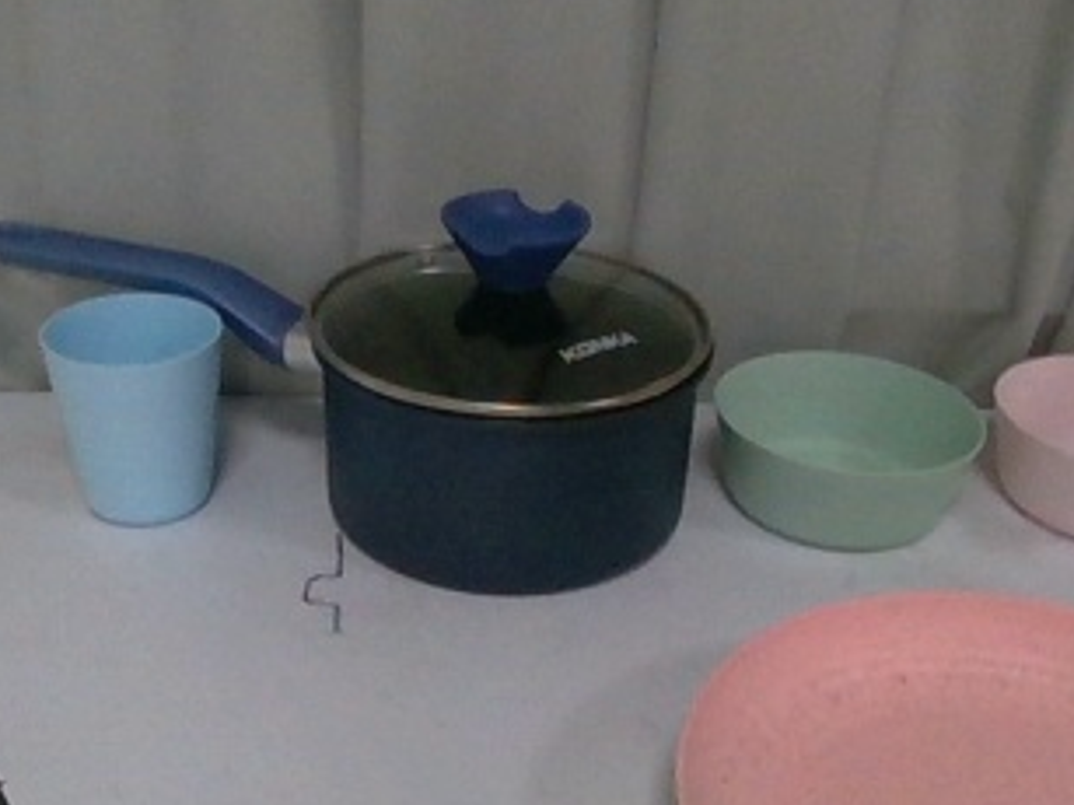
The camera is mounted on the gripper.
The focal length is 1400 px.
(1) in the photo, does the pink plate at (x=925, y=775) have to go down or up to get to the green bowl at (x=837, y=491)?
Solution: up
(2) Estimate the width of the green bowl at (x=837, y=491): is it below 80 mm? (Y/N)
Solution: N
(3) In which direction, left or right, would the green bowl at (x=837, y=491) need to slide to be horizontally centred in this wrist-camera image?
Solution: left
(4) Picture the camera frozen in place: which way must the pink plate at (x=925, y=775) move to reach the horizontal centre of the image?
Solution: left
